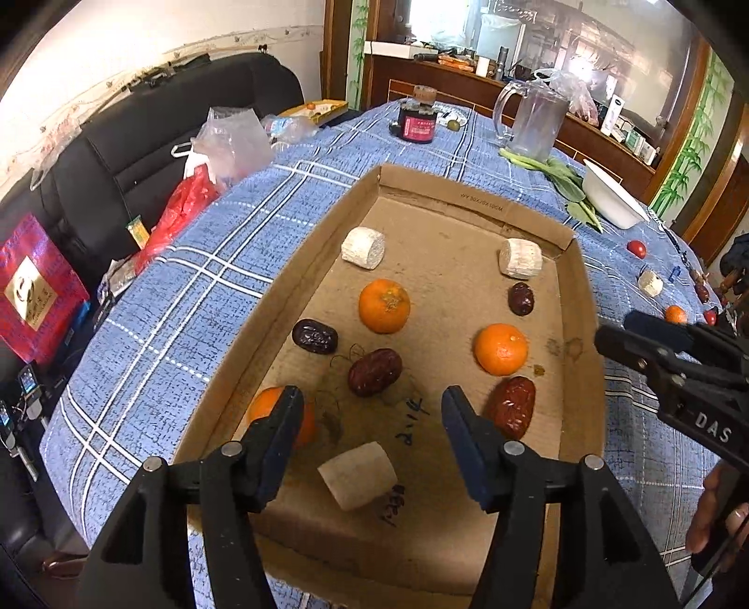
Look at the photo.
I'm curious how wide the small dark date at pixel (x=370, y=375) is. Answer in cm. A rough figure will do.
Approx. 2 cm.
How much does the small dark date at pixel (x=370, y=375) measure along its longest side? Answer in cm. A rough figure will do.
Approx. 3 cm.
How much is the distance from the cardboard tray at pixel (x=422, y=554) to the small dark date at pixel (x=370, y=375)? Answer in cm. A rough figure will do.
Approx. 10 cm.
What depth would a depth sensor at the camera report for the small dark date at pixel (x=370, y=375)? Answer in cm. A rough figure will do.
Approx. 15 cm.
